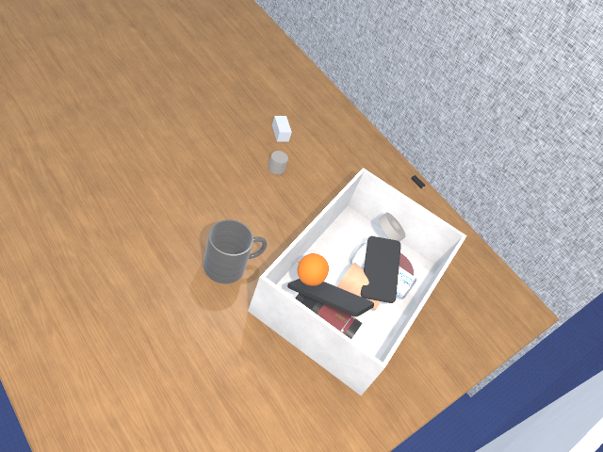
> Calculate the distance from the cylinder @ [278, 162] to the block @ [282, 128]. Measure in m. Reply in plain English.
~0.12 meters
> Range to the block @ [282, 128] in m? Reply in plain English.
The depth is 1.36 meters.
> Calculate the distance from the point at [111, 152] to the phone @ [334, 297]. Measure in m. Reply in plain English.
My estimate is 0.59 meters.
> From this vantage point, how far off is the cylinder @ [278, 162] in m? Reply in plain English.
I'd estimate 1.28 meters.
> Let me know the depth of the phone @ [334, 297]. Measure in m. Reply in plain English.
Close to 1.03 meters.
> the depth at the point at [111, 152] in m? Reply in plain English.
It's about 1.23 meters away.
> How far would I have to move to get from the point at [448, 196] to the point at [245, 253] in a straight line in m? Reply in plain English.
Approximately 0.86 meters.
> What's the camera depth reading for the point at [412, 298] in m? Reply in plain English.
Close to 1.18 meters.
